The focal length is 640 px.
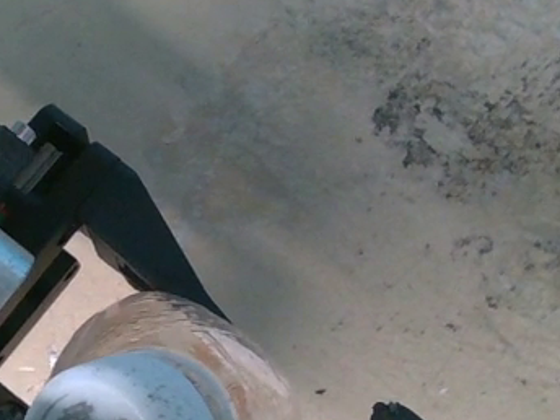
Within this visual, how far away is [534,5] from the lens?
0.408 m

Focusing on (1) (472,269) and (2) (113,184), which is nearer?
(2) (113,184)

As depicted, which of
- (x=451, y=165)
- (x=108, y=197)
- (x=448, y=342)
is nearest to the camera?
(x=108, y=197)

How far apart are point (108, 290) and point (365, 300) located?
14.3 centimetres

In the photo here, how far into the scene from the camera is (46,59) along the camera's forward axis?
1.249 ft

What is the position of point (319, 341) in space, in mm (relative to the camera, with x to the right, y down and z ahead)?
(21, 71, 352)

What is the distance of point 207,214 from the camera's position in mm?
364

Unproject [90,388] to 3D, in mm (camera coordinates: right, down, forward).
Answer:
(-28, 27, 92)

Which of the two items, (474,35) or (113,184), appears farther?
(474,35)

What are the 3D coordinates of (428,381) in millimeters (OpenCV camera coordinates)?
(78, 91, 351)

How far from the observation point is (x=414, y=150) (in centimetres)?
38.1

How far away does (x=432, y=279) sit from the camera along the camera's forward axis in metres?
0.364

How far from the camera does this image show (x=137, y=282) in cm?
18.9

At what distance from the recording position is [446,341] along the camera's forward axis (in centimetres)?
35.7

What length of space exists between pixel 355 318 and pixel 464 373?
6.3 cm

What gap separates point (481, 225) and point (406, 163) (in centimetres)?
5.3

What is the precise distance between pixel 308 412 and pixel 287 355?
0.032 metres

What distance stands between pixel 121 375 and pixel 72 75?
12.71 inches

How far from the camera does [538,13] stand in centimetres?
40.6

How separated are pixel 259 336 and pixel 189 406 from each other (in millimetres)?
259

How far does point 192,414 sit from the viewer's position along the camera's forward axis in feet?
0.308

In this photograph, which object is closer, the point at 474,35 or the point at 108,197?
the point at 108,197

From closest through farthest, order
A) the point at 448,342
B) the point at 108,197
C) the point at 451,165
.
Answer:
the point at 108,197 → the point at 448,342 → the point at 451,165
